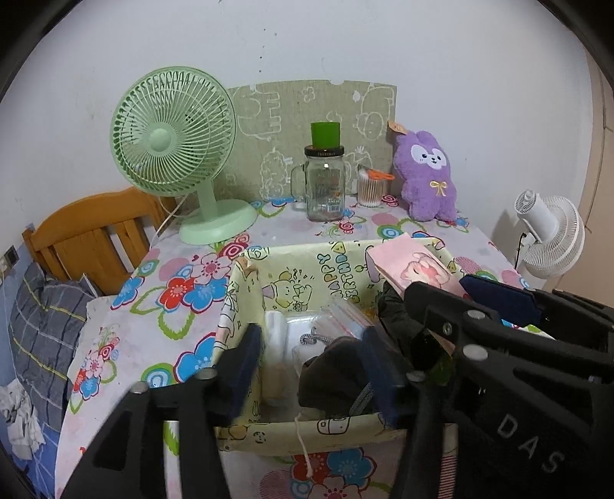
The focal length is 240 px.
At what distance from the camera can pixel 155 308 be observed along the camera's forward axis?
284 millimetres

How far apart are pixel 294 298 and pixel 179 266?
24.3 centimetres

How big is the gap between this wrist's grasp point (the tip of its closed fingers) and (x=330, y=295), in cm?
10.5

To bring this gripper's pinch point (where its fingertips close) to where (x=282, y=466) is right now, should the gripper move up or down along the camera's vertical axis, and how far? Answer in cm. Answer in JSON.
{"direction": "down", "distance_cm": 12.7}

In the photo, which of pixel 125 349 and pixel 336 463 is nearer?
pixel 336 463

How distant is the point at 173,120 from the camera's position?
0.769 feet

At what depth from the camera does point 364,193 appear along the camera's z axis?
484mm

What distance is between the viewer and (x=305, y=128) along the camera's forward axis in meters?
0.459

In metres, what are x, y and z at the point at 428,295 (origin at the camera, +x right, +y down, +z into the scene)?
(0.053, 0.012, 0.097)

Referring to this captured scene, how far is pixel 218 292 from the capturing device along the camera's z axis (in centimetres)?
30.8

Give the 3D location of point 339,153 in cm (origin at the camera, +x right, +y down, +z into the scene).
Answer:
(5.2, -19.9, 37.5)

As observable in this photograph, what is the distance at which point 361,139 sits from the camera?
0.479 meters

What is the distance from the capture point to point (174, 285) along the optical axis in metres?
0.321

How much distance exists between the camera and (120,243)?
0.572m

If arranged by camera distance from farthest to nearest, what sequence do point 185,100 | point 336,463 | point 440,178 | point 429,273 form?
point 440,178 > point 185,100 > point 336,463 > point 429,273

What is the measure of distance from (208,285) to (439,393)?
31.8cm

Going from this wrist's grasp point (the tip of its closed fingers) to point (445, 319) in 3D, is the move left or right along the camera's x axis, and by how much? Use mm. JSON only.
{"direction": "right", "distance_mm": 52}

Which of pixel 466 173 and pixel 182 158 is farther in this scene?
pixel 466 173

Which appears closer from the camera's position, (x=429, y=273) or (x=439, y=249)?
(x=429, y=273)

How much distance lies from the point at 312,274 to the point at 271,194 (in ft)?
1.288

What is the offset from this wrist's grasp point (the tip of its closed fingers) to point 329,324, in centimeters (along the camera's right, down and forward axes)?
(1.9, 1.8, 8.6)

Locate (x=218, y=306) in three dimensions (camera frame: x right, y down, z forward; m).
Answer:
(-0.117, 0.049, 0.287)

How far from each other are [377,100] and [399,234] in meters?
0.315

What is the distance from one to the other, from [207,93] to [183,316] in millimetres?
303

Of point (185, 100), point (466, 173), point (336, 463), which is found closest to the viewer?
point (336, 463)

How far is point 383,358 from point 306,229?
0.358 meters

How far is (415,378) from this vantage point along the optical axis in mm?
75
